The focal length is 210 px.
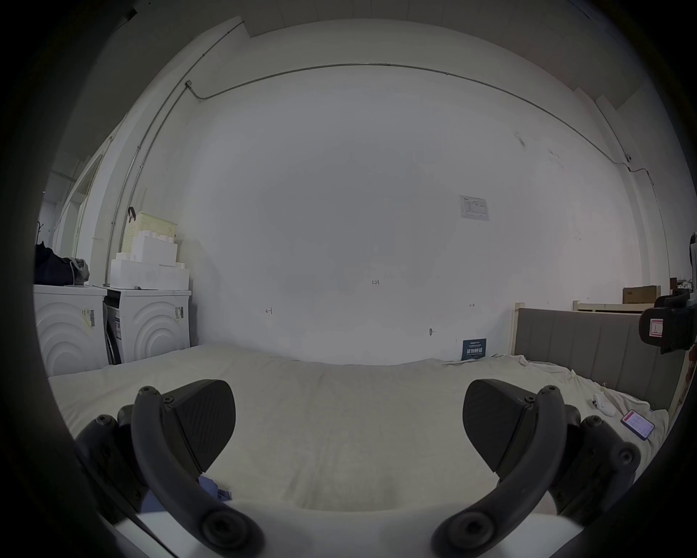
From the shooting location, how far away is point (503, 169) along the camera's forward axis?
3.773 feet

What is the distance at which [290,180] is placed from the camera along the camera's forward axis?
1.254m

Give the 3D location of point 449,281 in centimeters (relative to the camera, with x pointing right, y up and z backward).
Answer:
(60.3, -1.0, -114.1)

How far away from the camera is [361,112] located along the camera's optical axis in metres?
1.263

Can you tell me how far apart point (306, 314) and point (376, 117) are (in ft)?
4.968

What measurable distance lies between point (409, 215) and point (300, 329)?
0.951 metres

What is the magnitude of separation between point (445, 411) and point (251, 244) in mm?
1364

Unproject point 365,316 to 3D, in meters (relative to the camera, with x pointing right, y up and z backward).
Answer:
(0.094, -0.212, -1.159)

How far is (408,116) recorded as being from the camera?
1.234 metres

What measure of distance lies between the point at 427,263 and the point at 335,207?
653 millimetres

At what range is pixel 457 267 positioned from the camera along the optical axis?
3.749 feet

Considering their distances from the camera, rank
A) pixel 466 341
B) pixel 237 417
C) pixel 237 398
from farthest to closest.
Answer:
pixel 466 341, pixel 237 398, pixel 237 417

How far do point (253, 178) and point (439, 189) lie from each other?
4.235ft

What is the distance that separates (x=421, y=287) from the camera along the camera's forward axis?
45.33 inches

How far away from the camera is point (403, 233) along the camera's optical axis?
117.8cm

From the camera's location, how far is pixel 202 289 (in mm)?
1260

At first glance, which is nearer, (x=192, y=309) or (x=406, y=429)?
(x=406, y=429)

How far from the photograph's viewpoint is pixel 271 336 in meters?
1.189

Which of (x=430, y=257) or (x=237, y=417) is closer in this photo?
(x=237, y=417)

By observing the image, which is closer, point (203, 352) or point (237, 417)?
point (237, 417)

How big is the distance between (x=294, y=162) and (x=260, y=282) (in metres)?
0.861

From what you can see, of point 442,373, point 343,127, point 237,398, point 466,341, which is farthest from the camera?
point 343,127

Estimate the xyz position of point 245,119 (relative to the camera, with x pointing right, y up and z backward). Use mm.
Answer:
(-944, 1459, -1348)
